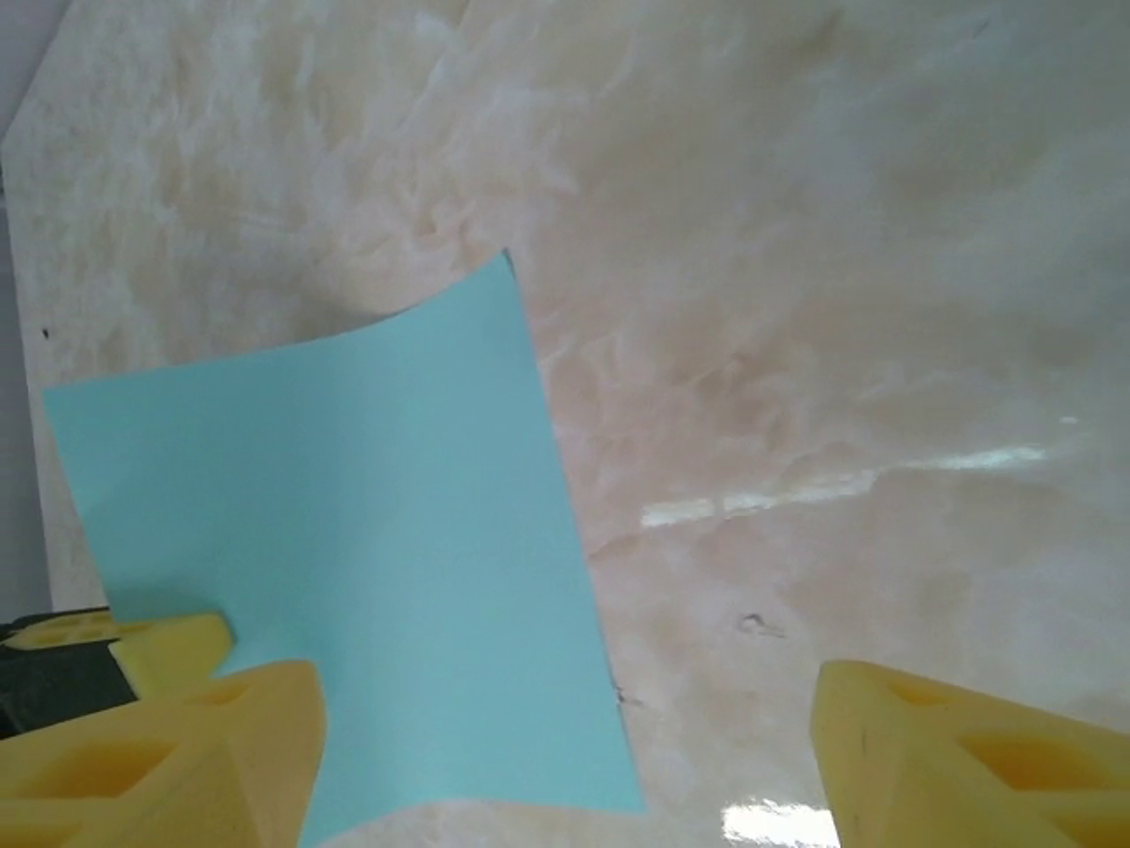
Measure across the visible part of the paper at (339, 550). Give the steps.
Real size ≈ 19.0 cm
Endpoints: (282, 348), (412, 804)
Size in the image = √((412 - 282)² + (804 - 348)²) = 474 px
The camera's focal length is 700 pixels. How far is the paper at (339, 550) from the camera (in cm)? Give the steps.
Depth = focal length × real size / size in the image = 700 × 19.0 / 474 = 28.1 cm
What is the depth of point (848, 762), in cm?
8.3
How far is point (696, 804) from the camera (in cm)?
20.0
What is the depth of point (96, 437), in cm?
23.6
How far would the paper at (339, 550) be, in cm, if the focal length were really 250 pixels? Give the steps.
Depth = focal length × real size / size in the image = 250 × 19.0 / 474 = 10.0 cm
